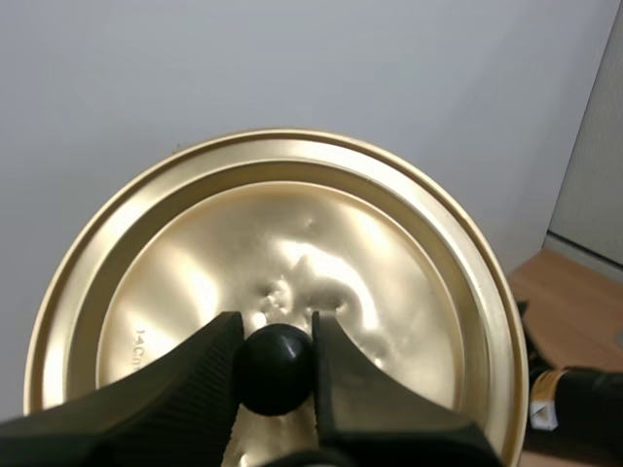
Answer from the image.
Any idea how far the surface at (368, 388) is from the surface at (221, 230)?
Going straight from the surface at (368, 388) to the surface at (221, 230) covers 9.4 centimeters.
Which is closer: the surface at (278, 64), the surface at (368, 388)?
Of the surface at (278, 64) and the surface at (368, 388), the one in front from the camera's view is the surface at (368, 388).
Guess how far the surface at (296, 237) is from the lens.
The surface at (296, 237) has a depth from the camera of 14.6 centimeters.
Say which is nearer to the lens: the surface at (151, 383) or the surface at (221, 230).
In the depth comparison of the surface at (151, 383) and the surface at (221, 230), the closer one is the surface at (151, 383).
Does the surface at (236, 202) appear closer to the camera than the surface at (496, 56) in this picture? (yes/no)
Yes.
